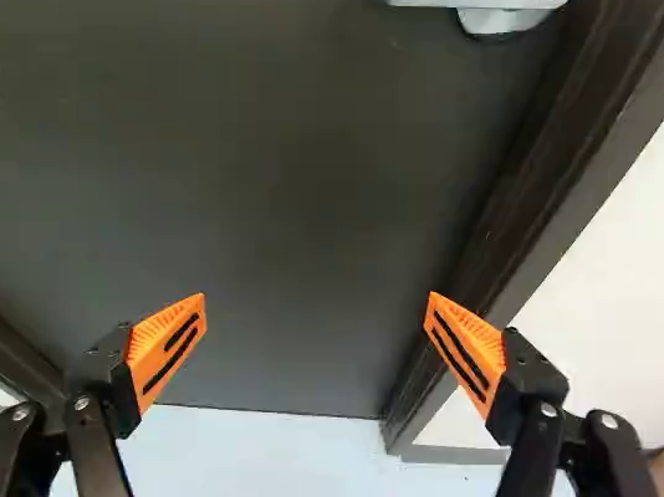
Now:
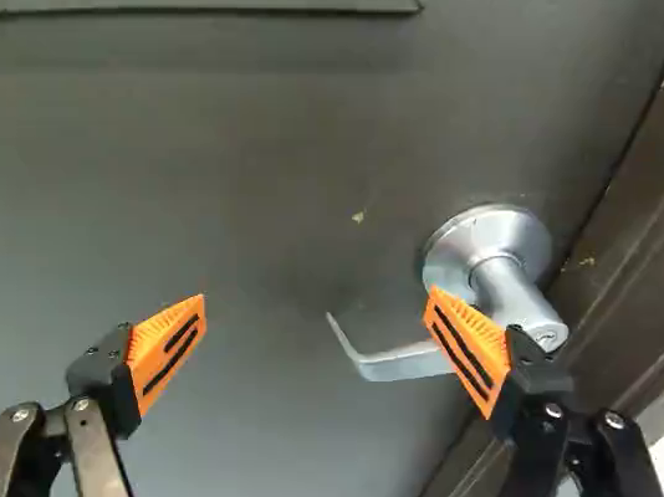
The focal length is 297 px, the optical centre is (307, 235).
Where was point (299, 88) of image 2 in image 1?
out of view
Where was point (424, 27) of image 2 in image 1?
out of view
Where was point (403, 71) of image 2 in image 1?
out of view
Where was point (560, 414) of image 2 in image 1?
on the gripper
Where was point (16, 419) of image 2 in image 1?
on the gripper
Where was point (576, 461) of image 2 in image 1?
on the gripper
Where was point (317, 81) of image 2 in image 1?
out of view
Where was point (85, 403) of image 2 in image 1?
on the gripper
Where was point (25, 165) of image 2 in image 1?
out of view
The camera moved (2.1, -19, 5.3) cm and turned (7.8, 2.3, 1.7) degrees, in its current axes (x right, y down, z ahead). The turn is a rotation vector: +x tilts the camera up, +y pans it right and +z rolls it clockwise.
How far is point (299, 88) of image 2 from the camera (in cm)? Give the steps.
Match in image 1: out of view, so can't triangulate
Estimated depth ≈ 16.2 cm
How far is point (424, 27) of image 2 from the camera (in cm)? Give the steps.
Match in image 1: out of view, so can't triangulate
Estimated depth ≈ 14.7 cm
